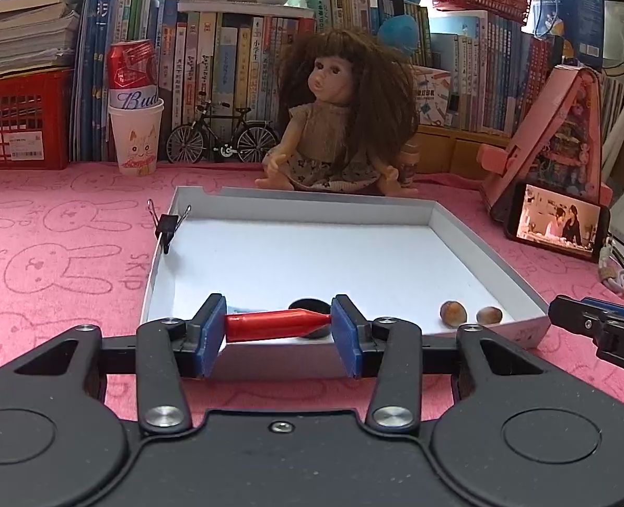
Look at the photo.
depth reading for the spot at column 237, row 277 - 31.9cm.
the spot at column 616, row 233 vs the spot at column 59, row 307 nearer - The spot at column 59, row 307.
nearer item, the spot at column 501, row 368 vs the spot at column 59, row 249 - The spot at column 501, row 368.
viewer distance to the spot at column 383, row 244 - 41.2cm.
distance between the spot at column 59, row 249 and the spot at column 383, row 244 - 32.6cm.
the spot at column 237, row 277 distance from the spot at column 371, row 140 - 28.4cm.
